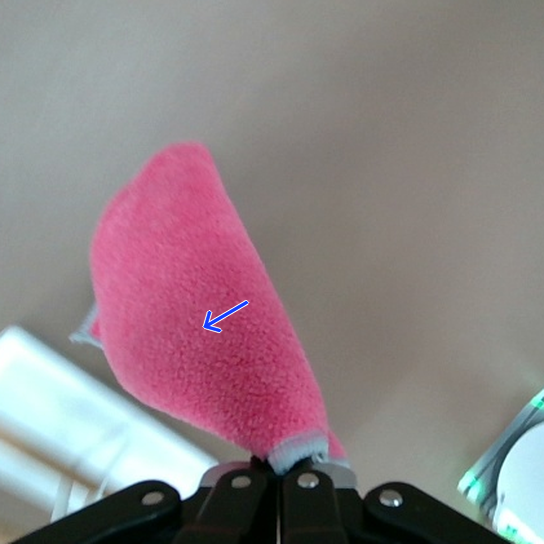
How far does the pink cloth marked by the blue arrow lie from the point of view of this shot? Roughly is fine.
15 centimetres

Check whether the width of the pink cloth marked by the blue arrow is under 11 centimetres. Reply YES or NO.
YES

